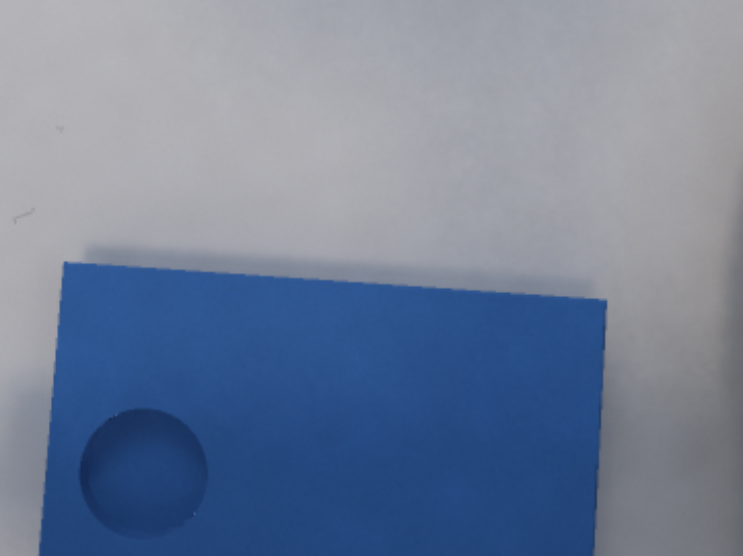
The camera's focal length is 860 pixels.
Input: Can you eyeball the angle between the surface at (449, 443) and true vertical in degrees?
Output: 90 deg.
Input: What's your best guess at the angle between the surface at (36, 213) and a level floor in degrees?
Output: 0 deg.
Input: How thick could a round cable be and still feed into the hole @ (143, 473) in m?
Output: 0.021 m.
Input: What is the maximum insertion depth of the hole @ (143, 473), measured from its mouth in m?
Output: 0.004 m.
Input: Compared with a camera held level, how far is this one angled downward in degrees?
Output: 88 deg.
